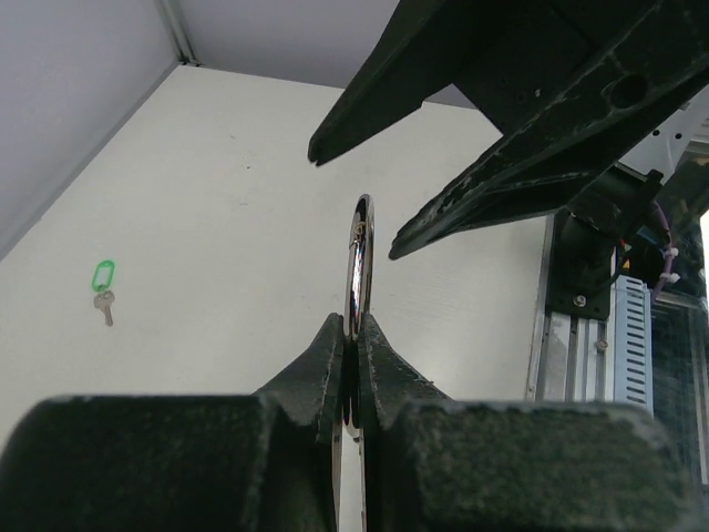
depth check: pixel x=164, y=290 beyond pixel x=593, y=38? yes
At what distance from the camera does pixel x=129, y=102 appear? Roughly 0.766 m from the viewpoint.
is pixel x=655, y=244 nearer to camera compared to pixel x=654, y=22 no
